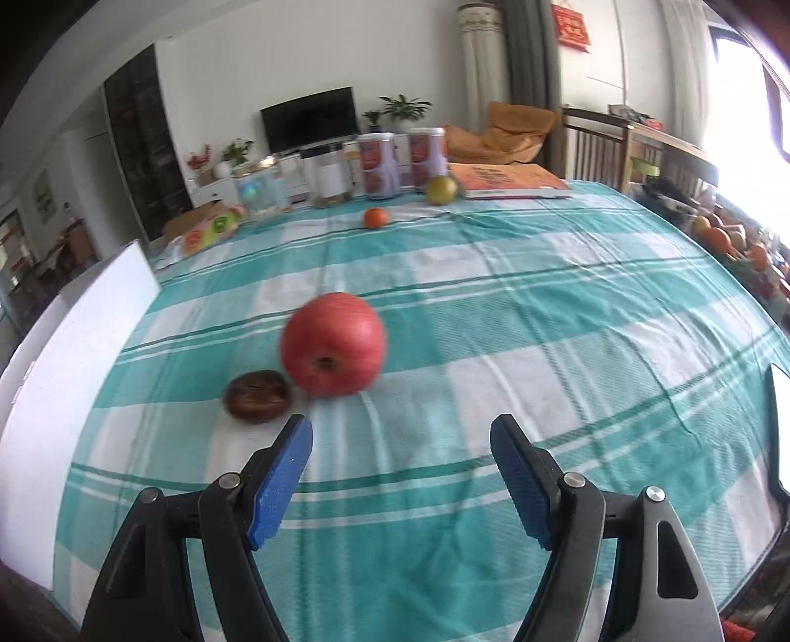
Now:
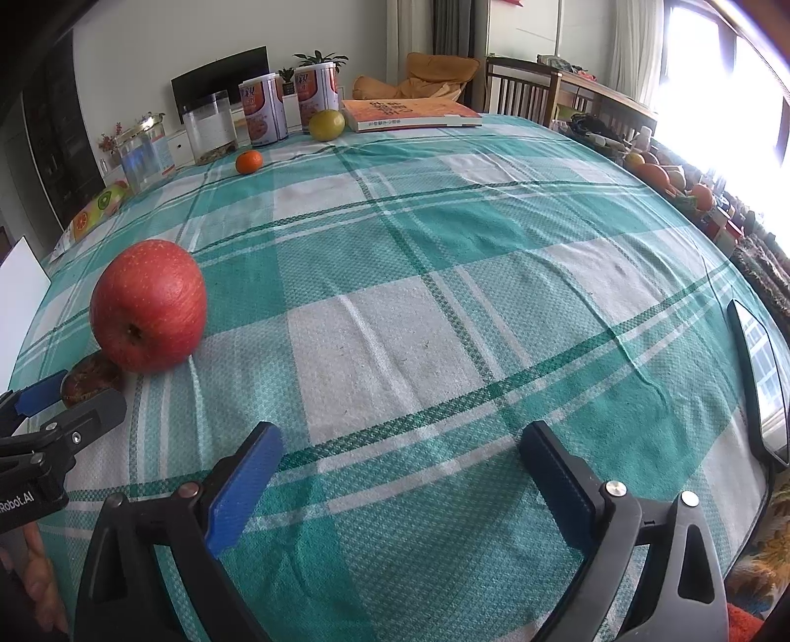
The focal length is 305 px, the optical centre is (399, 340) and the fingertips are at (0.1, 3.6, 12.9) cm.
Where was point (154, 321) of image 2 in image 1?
[356, 360]
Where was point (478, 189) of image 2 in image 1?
[575, 270]
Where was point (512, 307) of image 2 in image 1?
[601, 373]
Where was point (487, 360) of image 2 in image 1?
[584, 409]
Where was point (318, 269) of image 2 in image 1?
[463, 332]
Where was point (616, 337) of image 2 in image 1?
[670, 397]
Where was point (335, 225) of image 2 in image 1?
[470, 295]
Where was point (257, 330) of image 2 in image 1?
[423, 375]
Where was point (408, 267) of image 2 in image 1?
[530, 337]
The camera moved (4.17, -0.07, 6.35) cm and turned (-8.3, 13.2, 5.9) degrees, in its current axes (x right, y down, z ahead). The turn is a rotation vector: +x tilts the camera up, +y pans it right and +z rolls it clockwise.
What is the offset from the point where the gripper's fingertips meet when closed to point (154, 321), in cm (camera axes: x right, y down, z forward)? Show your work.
In image 1: (356, 360)
Lens distortion: too large to triangulate
Estimated depth ≈ 10.1 cm
Right of the camera ≈ -10.7 cm
Down from the camera ≈ -0.8 cm
Offset = (right, down, depth) − fingertips = (-10.7, -0.8, 10.1) − (0.1, 3.6, 12.9) = (-10.8, -4.4, -2.8) cm
Would the fingertips close on that exact spot? no
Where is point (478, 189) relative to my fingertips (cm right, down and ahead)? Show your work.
In image 1: (575, 270)
Lens distortion: too large to triangulate
Estimated depth ≈ 24.0 cm
Right of the camera ≈ 6.9 cm
Down from the camera ≈ -13.3 cm
Offset = (right, down, depth) − fingertips = (6.9, -13.3, 24.0) − (0.1, 3.6, 12.9) = (6.8, -16.9, 11.1) cm
Would the fingertips close on that exact spot? no
